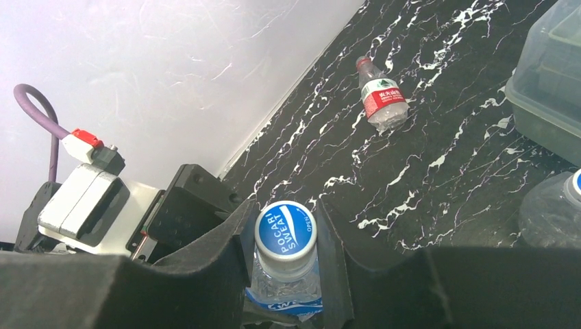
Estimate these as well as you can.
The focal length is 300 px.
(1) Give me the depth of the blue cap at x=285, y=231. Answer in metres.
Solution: 0.135 metres.
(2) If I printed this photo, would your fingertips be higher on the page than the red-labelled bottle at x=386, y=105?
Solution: No.
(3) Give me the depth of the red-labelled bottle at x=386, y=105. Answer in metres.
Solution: 0.524 metres.
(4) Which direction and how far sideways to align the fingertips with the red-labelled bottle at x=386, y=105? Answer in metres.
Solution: Right 0.174 metres.
